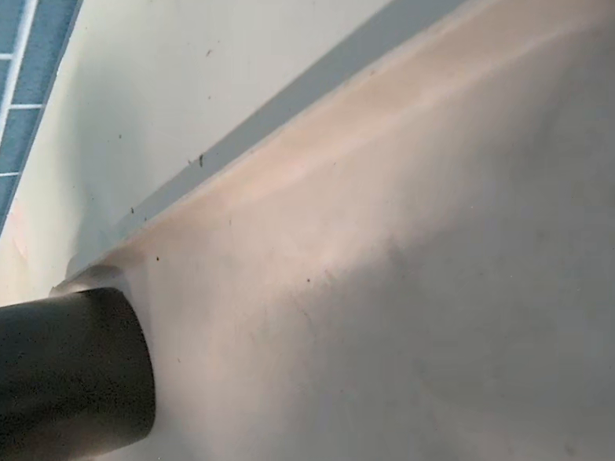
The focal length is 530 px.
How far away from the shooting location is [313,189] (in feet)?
0.479

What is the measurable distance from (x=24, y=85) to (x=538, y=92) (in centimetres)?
37.7

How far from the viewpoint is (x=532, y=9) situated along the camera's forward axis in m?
0.094

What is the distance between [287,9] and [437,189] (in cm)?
6.8

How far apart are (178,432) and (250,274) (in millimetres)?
104

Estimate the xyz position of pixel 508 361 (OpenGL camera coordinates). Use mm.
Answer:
(39, -25, -109)

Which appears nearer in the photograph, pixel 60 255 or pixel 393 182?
pixel 393 182

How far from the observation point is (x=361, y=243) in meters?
0.135

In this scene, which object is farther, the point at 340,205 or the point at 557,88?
the point at 340,205

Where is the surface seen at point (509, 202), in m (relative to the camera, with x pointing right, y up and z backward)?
(0.037, 0.004, -0.106)

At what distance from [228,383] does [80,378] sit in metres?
0.080

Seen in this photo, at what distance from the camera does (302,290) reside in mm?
154

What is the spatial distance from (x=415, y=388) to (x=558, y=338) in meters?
0.036

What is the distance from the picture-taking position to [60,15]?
1.071 feet

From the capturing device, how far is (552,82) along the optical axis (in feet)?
0.325

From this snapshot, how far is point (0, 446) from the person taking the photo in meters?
0.201

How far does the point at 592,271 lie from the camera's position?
0.316 ft

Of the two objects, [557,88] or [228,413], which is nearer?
[557,88]

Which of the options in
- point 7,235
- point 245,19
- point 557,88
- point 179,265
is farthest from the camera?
point 7,235

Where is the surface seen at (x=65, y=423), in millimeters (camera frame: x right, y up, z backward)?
(-108, -81, -219)

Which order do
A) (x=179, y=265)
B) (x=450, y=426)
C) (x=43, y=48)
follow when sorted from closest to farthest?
(x=450, y=426) → (x=179, y=265) → (x=43, y=48)

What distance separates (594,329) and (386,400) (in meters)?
0.053

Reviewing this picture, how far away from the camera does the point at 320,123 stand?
13.1cm
